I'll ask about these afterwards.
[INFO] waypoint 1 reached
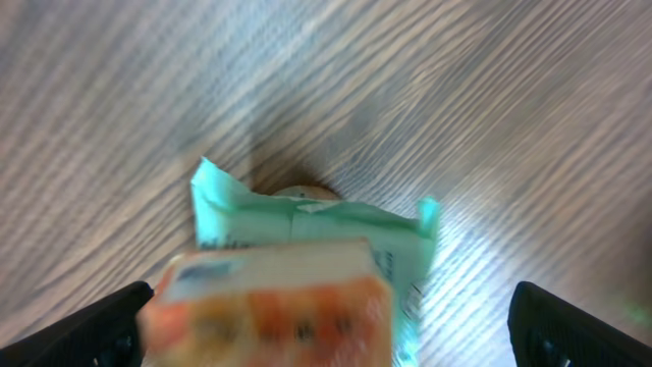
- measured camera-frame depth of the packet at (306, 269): 3 inches.
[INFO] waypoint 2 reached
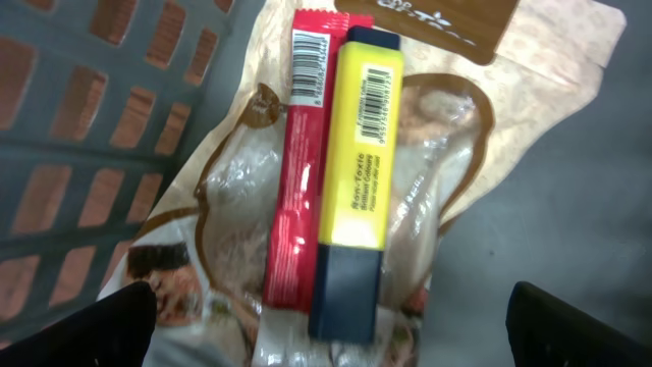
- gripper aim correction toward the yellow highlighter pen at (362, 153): Right: 1 inch / up: 1 inch.
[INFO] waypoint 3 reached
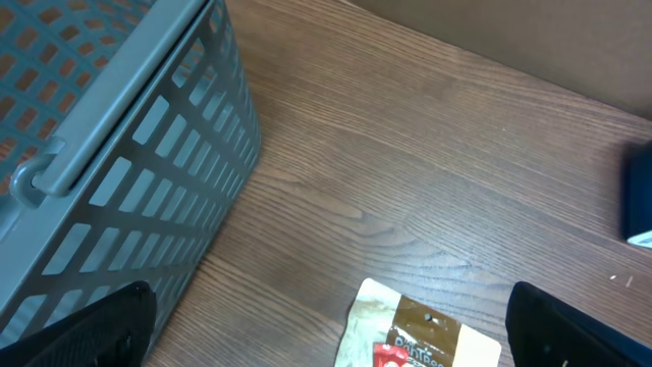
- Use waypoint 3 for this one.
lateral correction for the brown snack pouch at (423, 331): Right.
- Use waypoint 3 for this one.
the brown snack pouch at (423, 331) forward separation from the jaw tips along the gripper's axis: 7 inches.
